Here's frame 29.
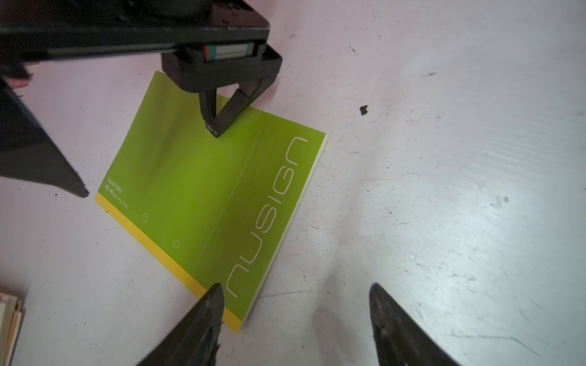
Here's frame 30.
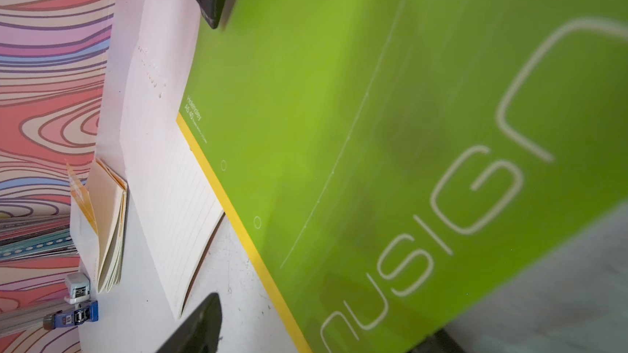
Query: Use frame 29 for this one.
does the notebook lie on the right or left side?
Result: Left
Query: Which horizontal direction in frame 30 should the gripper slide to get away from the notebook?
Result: Right
